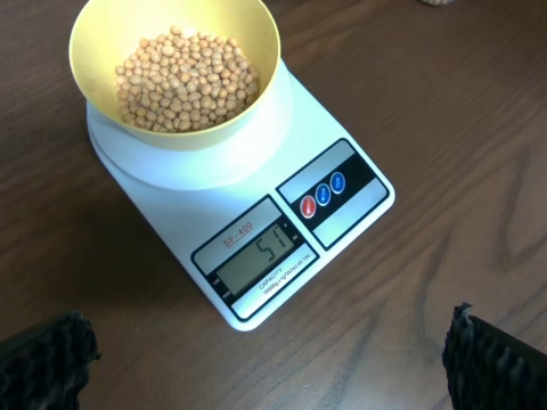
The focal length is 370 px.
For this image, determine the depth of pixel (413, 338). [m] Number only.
0.254

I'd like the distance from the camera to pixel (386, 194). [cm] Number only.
27.1

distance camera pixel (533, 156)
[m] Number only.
0.314

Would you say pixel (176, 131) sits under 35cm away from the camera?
Yes.

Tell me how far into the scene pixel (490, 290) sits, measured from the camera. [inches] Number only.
10.7

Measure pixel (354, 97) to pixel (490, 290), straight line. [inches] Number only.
7.3

